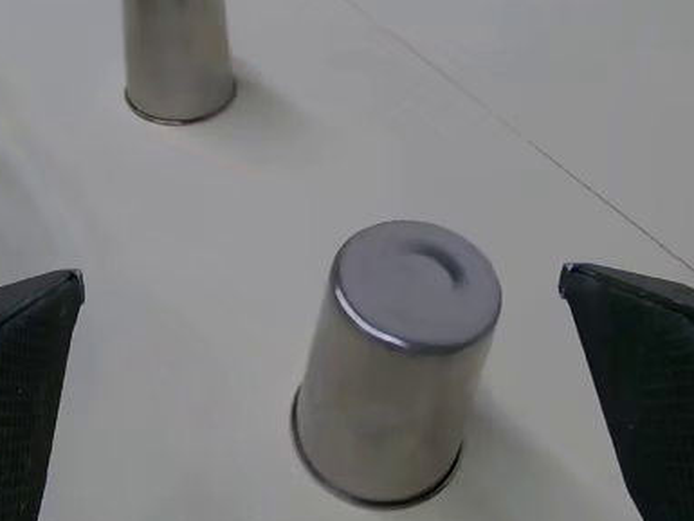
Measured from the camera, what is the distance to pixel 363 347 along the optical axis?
0.188 metres

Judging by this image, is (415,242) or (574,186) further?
(574,186)

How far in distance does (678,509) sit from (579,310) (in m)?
0.031

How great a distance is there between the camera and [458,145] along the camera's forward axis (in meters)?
0.363

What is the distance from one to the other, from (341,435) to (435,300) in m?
0.056

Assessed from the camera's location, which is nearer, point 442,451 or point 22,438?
point 22,438

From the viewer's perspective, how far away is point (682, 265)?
32.4 cm

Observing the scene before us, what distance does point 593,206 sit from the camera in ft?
1.129

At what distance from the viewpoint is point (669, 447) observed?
0.083 m

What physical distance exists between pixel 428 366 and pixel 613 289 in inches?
3.73

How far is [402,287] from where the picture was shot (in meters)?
0.194

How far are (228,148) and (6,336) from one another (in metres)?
0.279

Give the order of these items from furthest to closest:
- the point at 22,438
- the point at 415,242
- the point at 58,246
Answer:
the point at 58,246, the point at 415,242, the point at 22,438

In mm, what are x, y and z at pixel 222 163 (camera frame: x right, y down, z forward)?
(-59, -47, 334)

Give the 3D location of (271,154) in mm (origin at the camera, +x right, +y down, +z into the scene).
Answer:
(-37, -52, 343)

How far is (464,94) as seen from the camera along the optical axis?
1.287 ft

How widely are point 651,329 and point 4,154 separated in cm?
31.1

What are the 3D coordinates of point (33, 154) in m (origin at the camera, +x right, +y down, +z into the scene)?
(-0.150, -0.051, 0.322)

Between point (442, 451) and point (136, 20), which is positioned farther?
point (136, 20)

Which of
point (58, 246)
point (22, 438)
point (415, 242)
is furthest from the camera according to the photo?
point (58, 246)

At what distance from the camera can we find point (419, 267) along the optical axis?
20.0 centimetres

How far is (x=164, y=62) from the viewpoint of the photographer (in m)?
0.322
